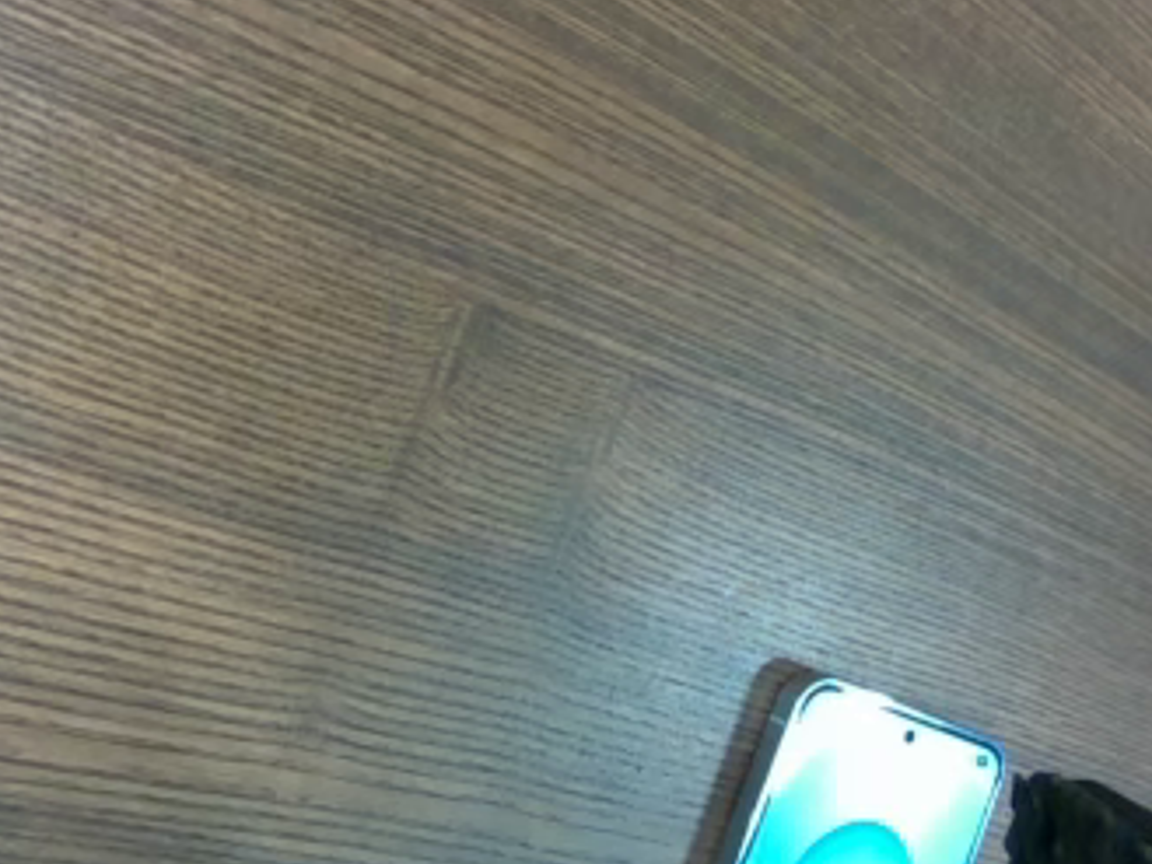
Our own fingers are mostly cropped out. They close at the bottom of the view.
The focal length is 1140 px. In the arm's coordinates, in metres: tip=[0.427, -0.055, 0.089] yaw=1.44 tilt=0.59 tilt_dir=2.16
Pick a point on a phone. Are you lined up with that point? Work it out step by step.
Phone: at (856, 834)
Where the gripper would land: (211, 585)
Gap right in the picture ~ 0.140 m
Gap up in the picture ~ -0.067 m
Picture right, in the arm's axes = (cos(yaw), sin(yaw)) = (cos(1.44), sin(1.44)) = (0.130, 0.991)
Picture up, in the arm's axes = (-sin(yaw), cos(yaw)) = (-0.991, 0.130)
Move = gap right * picture right + gap up * picture up = 0.140 * (0.130, 0.991) + (-0.067) * (-0.991, 0.130) = (0.085, 0.130) m
Target = tip + move = (0.427, -0.055) + (0.085, 0.130) = (0.512, 0.075) m
Length of the move = sqrt(0.085**2 + 0.130**2) = 0.155 m
Lined up (within 0.02 m)? 0.155 >= 0.02, so no
